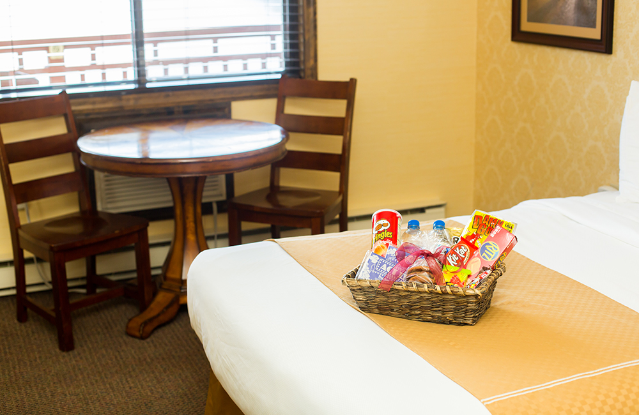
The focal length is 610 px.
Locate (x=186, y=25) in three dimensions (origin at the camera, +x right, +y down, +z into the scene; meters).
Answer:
(-0.70, -0.97, 3.22)

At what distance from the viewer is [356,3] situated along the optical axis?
3447 millimetres

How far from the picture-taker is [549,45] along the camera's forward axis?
3.15 meters

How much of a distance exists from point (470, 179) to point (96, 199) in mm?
2306

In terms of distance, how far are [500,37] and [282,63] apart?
1.28 meters

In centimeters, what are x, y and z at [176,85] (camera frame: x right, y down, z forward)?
(-76, -65, 324)

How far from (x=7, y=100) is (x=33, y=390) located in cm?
143

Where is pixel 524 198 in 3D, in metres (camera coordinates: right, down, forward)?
(1.19, -0.05, 3.52)

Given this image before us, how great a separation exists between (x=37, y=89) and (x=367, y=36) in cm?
180

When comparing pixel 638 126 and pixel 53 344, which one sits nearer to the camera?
pixel 638 126

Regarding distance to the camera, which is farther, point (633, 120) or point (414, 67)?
point (414, 67)

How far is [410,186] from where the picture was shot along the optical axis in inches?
151

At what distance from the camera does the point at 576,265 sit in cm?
170

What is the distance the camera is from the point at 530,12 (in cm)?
324

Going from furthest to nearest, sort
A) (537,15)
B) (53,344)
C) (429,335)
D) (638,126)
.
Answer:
(537,15)
(53,344)
(638,126)
(429,335)

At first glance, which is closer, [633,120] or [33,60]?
[633,120]

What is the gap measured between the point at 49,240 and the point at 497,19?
2.70 metres

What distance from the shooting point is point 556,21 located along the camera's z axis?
3.08 meters

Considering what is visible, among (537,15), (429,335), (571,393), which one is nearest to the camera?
(571,393)

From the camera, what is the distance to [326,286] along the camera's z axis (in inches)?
62.6

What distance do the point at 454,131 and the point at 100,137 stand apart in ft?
7.07

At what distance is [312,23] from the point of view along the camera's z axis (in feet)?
11.0

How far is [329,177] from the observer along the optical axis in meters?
3.61
